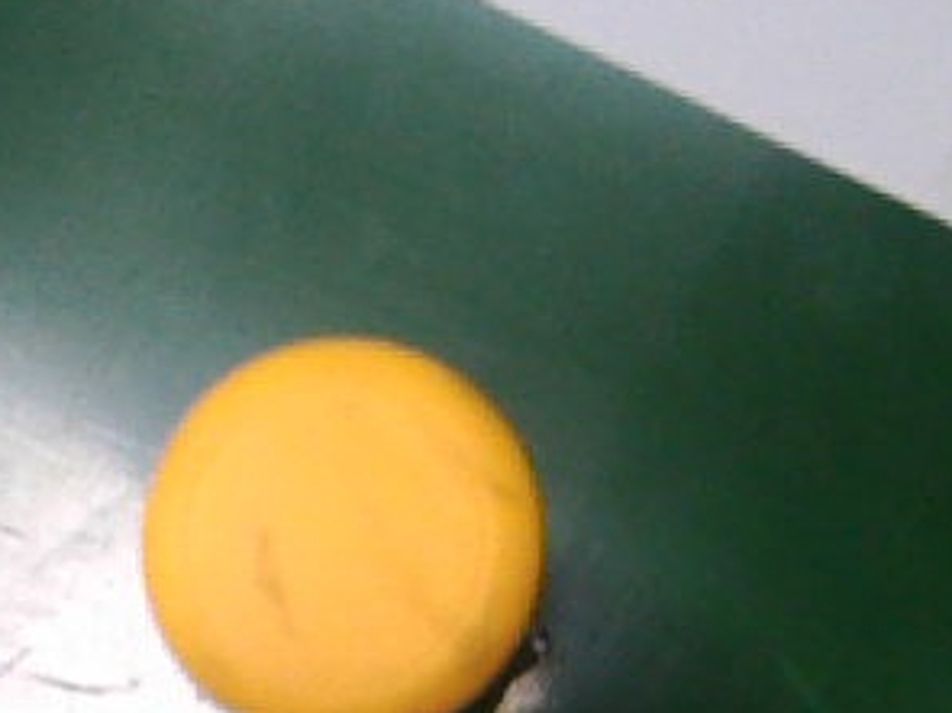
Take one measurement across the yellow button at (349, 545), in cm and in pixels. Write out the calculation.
Real size ≈ 3.4 cm
Edge pixels: (146, 545), (543, 545)
Size in the image = 543 - 146 = 397 px
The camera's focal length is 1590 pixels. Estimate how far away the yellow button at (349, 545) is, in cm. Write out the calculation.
Depth = focal length × real size / size in the image = 1590 × 3.4 / 397 = 13.6 cm
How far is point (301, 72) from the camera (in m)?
0.231
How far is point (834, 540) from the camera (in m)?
0.213
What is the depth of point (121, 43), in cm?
23.5
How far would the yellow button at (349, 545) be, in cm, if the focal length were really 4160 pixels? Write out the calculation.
Depth = focal length × real size / size in the image = 4160 × 3.4 / 397 = 35.6 cm
